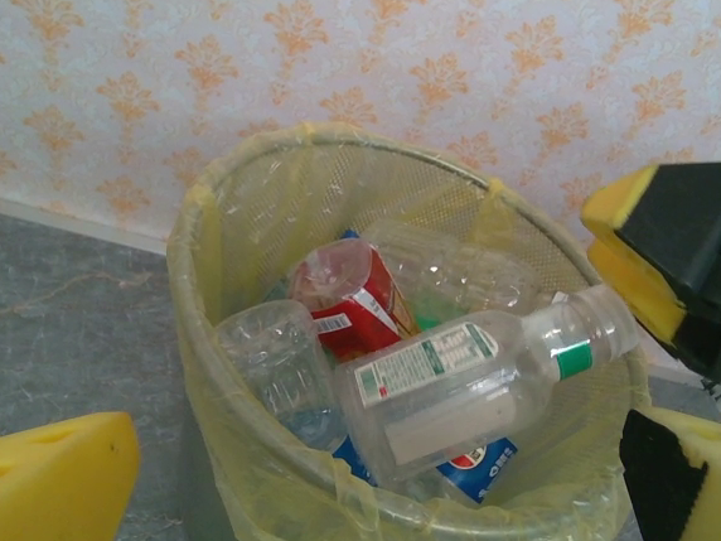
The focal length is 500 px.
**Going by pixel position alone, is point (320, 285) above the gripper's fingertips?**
Yes.

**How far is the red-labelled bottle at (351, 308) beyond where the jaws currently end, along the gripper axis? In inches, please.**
7.3 in.

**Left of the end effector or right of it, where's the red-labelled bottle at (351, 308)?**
Left.

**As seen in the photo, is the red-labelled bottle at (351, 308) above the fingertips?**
Yes.

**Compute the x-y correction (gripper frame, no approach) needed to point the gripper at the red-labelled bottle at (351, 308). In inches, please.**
Left 0.6 in, then down 3.5 in.

